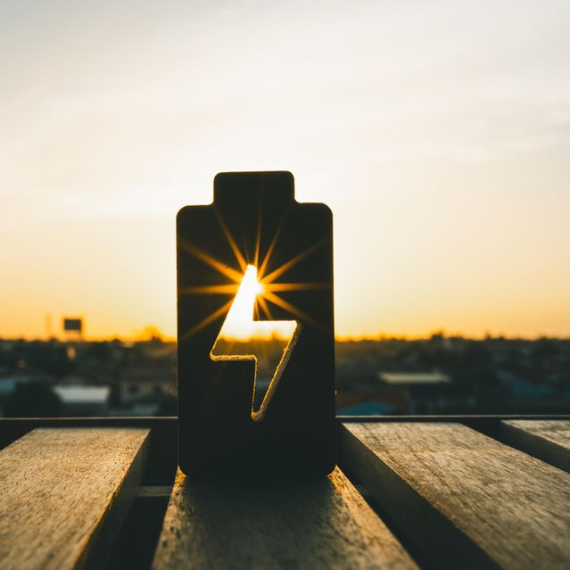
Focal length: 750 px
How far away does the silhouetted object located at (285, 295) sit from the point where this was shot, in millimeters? Around 346 mm.
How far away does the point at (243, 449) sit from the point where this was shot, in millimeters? Around 343 mm.
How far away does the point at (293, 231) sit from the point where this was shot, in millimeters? Around 347 mm.
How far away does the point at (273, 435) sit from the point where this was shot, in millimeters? Around 344 mm.
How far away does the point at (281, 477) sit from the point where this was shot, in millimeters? Around 341 mm.
